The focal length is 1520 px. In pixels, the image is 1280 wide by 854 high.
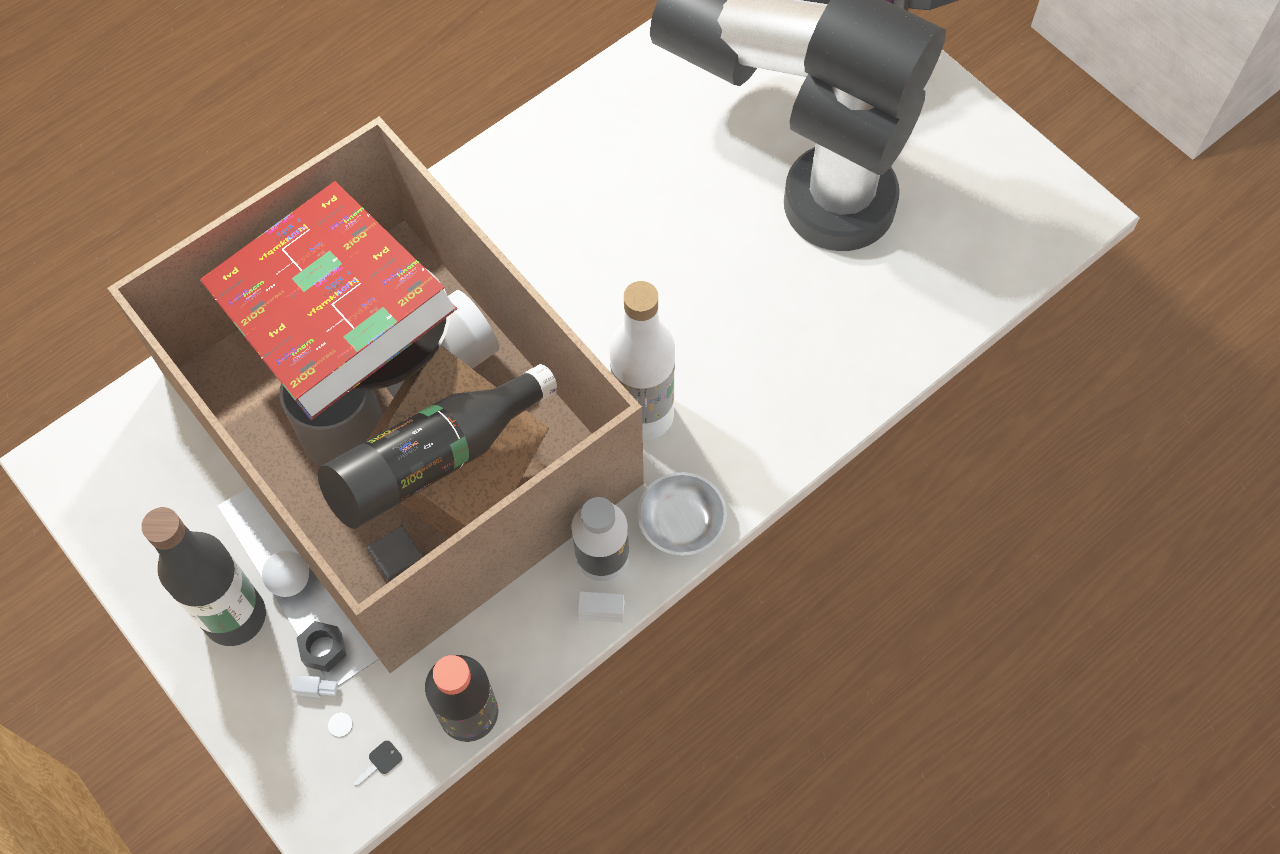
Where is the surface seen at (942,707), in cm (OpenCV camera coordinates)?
(43.3, 40.2, 217.2)

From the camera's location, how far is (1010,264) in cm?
157.1

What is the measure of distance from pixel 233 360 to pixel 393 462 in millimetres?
350

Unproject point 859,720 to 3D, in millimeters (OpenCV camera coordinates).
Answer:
(314, 419, 2166)

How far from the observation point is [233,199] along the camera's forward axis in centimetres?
255.8

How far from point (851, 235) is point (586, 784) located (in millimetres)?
954

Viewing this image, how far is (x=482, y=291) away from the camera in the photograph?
150.6 centimetres

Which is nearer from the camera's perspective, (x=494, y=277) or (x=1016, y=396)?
(x=494, y=277)

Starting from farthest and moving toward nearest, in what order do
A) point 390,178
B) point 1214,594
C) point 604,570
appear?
point 1214,594, point 390,178, point 604,570

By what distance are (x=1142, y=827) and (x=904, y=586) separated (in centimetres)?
46.4

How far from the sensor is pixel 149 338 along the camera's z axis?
53.22 inches

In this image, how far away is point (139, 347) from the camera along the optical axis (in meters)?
2.439

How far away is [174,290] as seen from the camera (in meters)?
1.430

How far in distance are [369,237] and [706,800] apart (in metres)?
1.081

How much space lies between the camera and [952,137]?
1.640 metres

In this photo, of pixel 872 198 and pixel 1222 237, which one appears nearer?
pixel 872 198

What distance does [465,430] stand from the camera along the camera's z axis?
1.304 meters
